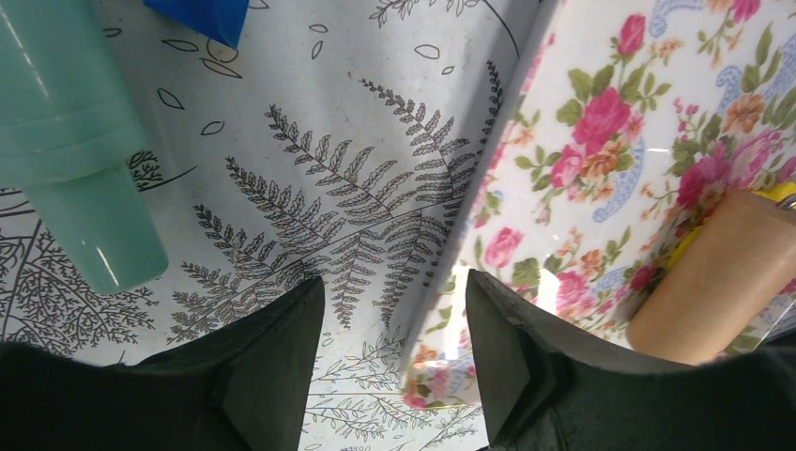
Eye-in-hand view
What is the fingertip distance to the teal tube near column 70, row 126 (cm)? No need to be exact. Tell me briefly. About 10 centimeters.
What is the fingertip distance to the floral board near column 650, row 122 (cm)? No need to be exact. Tell me briefly. About 13 centimeters.
What is the fingertip distance to the wooden rolling pin near column 733, row 270 (cm)? No need to be exact. Tell me briefly. About 16 centimeters.
